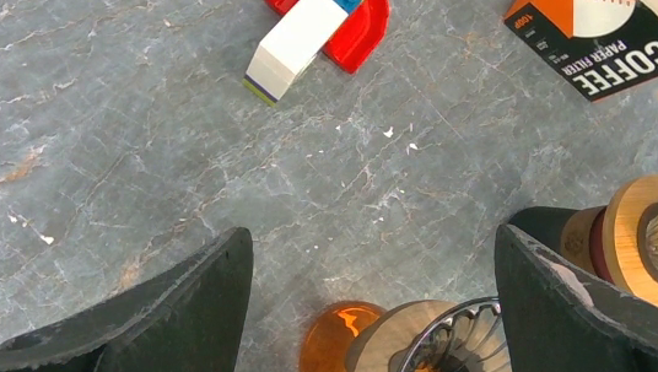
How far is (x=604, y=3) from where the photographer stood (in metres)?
0.438

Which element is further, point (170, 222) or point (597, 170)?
point (597, 170)

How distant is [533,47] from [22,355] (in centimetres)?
54.2

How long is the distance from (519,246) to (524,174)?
1.328 ft

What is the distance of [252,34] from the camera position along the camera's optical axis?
1.433 ft

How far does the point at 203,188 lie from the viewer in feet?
1.332

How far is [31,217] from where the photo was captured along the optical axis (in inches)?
14.57

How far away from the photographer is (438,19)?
496 mm

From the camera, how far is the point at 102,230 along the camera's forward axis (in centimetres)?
38.1

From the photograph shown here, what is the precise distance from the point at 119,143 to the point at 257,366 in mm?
189

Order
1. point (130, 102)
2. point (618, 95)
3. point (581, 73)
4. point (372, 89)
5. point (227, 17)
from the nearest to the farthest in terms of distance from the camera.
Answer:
point (130, 102) < point (227, 17) < point (372, 89) < point (581, 73) < point (618, 95)

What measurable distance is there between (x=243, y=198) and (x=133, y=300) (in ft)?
1.045

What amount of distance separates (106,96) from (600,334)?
388 mm

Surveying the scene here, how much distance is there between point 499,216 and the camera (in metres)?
0.480

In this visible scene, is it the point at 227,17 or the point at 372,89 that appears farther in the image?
the point at 372,89

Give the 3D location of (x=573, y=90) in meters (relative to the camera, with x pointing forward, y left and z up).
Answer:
(0.534, -0.258, 0.101)

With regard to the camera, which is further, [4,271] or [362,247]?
[362,247]

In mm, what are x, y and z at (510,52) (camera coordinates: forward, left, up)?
(516, -183, 135)

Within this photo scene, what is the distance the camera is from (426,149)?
469 millimetres

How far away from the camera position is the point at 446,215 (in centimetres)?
46.3

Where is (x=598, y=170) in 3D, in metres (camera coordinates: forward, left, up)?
(0.527, -0.280, 0.016)

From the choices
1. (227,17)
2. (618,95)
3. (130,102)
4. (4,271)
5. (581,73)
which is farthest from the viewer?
(618,95)

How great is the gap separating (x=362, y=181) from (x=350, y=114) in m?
0.058
